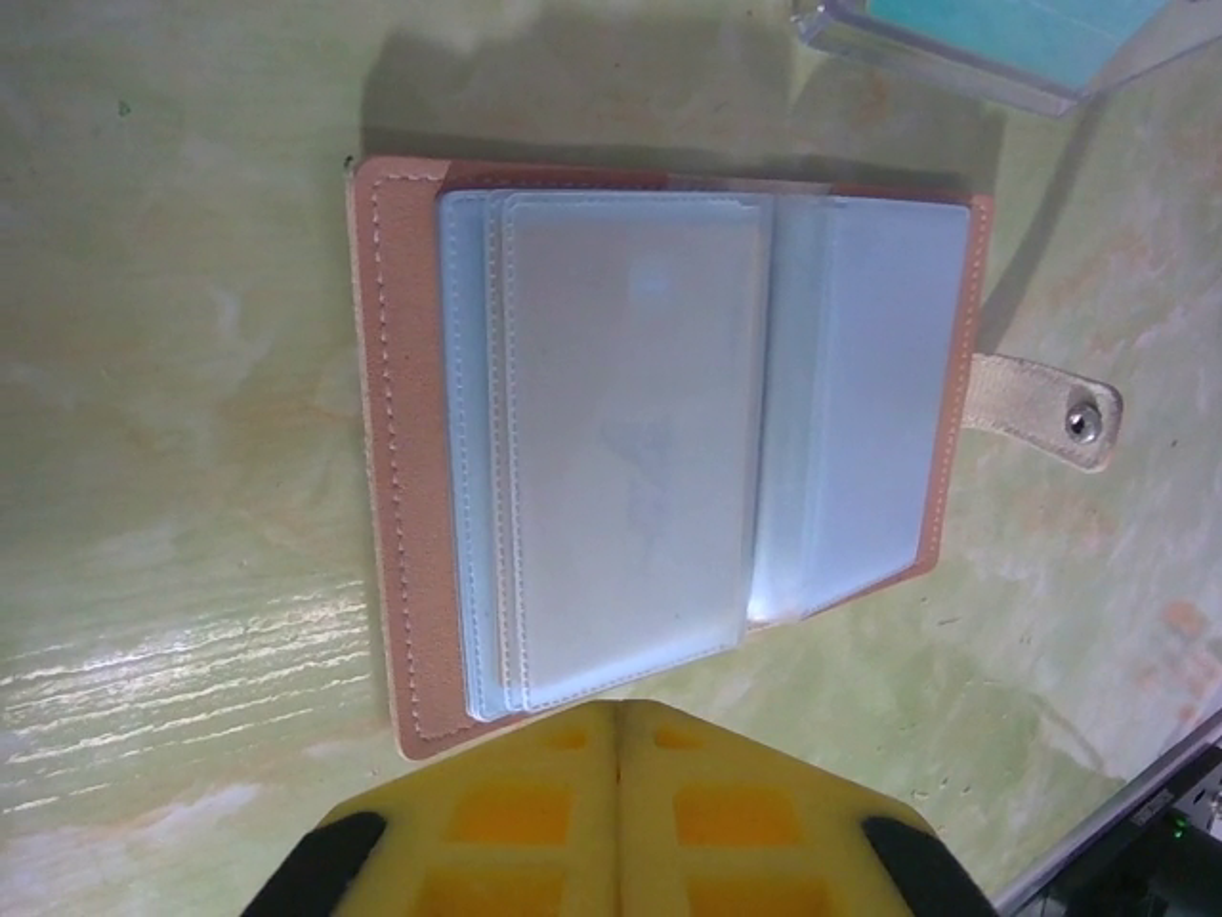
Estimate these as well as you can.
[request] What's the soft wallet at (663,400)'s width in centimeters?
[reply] 9.9
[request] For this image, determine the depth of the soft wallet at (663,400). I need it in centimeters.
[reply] 14.0
